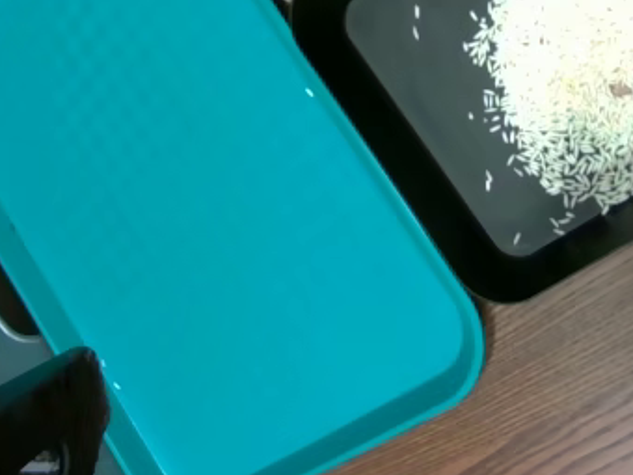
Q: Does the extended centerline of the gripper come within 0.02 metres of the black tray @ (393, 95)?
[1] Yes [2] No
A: 2
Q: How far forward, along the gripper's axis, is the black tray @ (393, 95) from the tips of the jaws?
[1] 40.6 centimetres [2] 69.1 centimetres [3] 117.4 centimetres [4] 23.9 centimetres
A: 4
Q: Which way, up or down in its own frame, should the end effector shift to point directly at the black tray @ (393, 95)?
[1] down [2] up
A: 1
